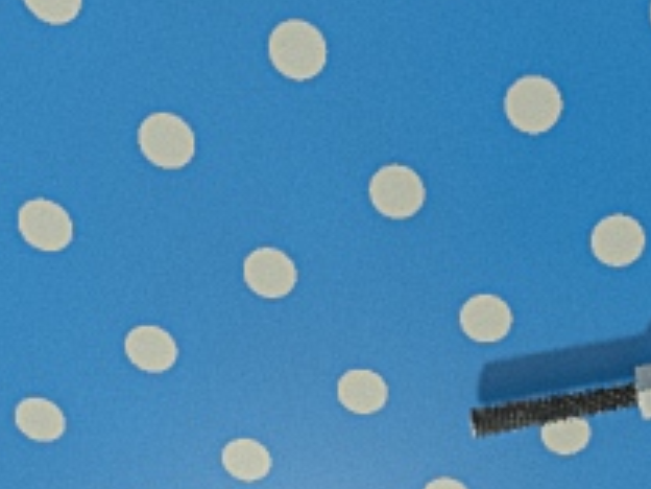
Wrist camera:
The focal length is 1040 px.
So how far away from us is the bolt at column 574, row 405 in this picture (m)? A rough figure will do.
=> 0.15
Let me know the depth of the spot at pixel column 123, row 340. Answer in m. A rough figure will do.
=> 0.17
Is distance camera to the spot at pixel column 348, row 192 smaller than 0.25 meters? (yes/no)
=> Yes.
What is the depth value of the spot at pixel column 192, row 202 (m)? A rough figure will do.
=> 0.16
